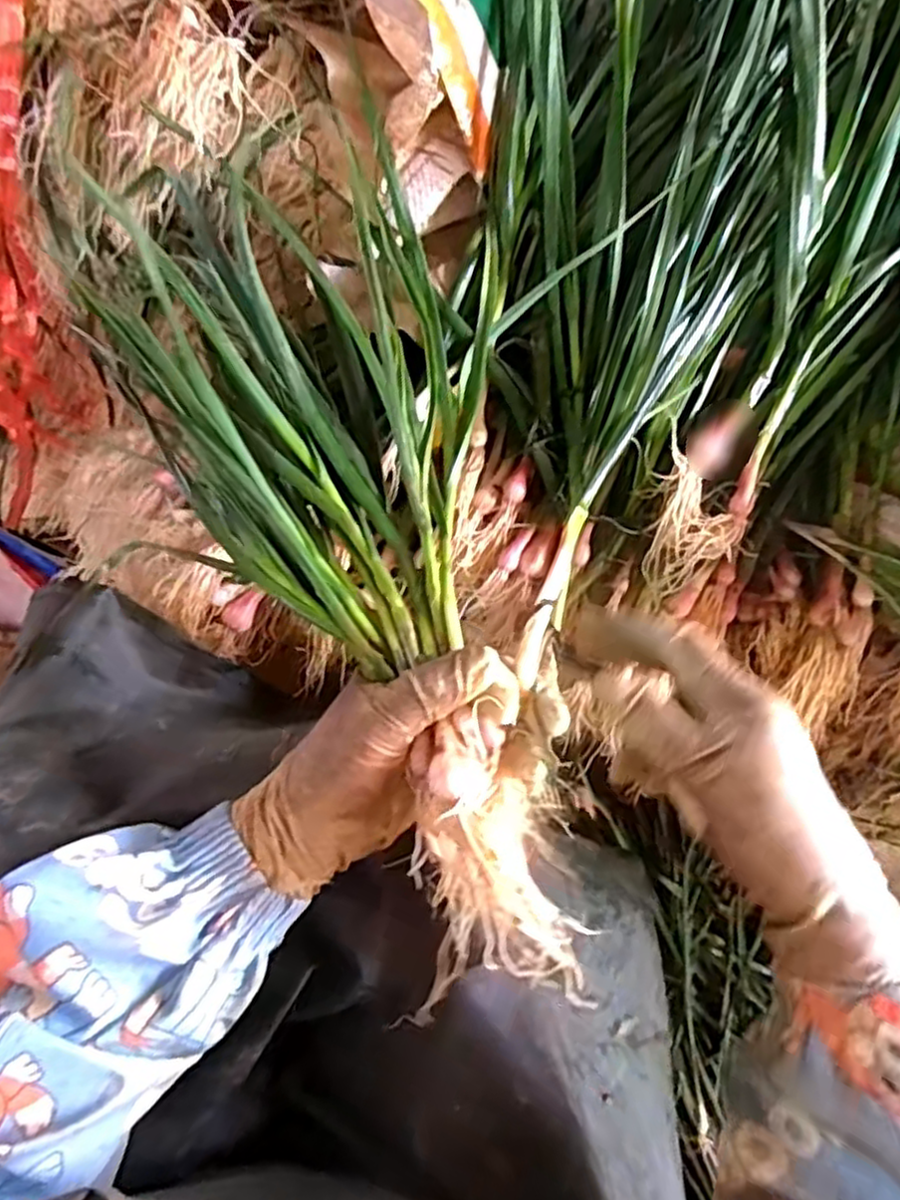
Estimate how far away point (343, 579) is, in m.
0.291
